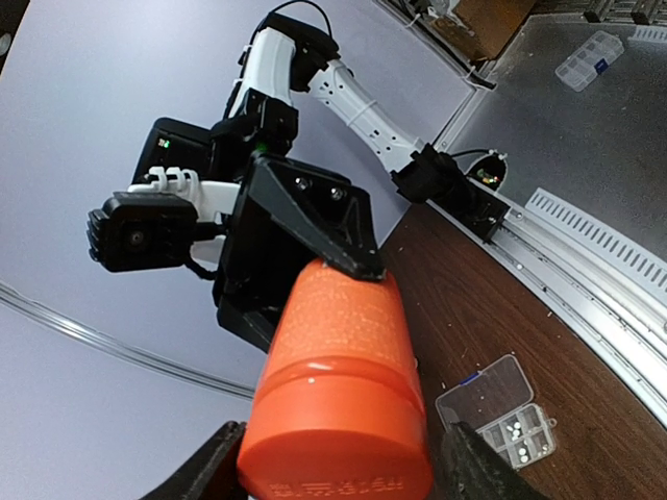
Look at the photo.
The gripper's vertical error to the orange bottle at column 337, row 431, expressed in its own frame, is 1 inch up.
